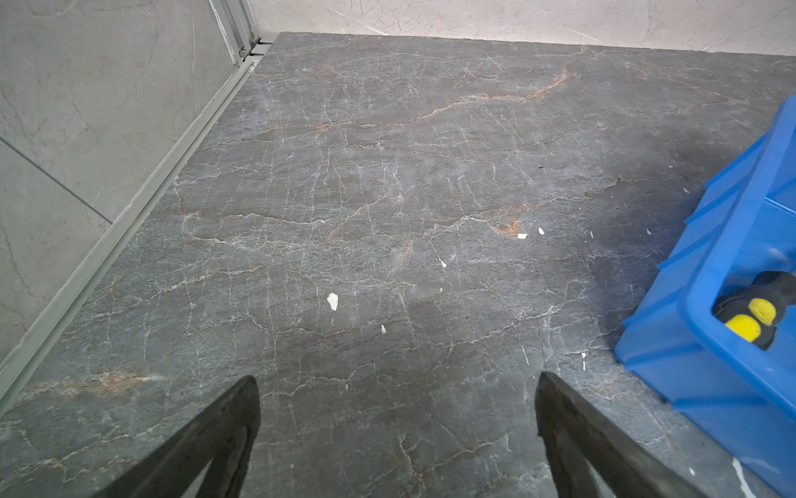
Q1. Which direction and how far sideways to align the fingertips with the blue bin at (728, 382)?
A1. About 12.4 cm right.

Q2. Estimate how much forward motion is left before the fingertips draw even with the blue bin at (728, 382).
A2. About 0.8 cm along the axis.

